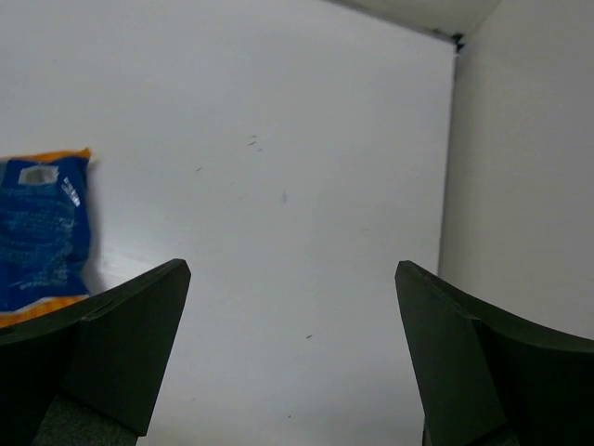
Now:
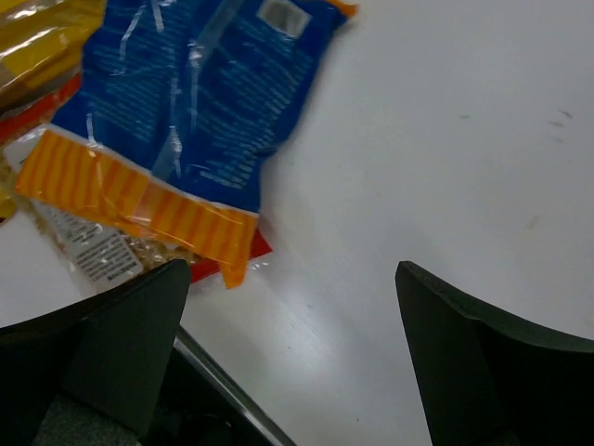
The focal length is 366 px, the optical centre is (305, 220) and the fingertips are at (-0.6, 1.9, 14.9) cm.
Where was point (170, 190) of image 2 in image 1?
out of view
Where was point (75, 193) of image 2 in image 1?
out of view
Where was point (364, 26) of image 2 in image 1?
[103, 158]
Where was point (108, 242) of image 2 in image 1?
out of view
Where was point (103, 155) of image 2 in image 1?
out of view
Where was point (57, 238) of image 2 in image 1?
out of view
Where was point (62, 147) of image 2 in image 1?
out of view
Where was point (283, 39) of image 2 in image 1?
[46, 187]
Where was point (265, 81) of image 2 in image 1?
[46, 214]
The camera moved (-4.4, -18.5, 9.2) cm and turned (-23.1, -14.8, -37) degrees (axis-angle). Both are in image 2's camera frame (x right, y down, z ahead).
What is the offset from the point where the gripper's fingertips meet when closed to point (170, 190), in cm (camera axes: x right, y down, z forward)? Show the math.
Same point in image 1: out of view, so can't triangulate
Estimated depth ≈ 26.9 cm
Right of the camera = (x - centre x) · depth / focal length = (170 - 305) · 26.9 / 366 = -9.9 cm
Down from the camera = (y - centre y) · depth / focal length = (190 - 220) · 26.9 / 366 = -2.2 cm
From the fingertips = (right, down, depth) - fingertips = (-9.9, -2.2, 26.9) - (-0.6, 1.9, 14.9) = (-9.3, -4.1, 12.0) cm
Would the fingertips close on that exact spot? no
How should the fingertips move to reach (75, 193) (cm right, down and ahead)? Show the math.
Same point in image 1: out of view, so can't triangulate
Estimated depth ≈ 25.4 cm
Right of the camera ≈ -16.2 cm
Down from the camera ≈ -1.9 cm
From the fingertips = (right, down, depth) - fingertips = (-16.2, -1.9, 25.4) - (-0.6, 1.9, 14.9) = (-15.6, -3.8, 10.5) cm
Would the fingertips close on that exact spot? no
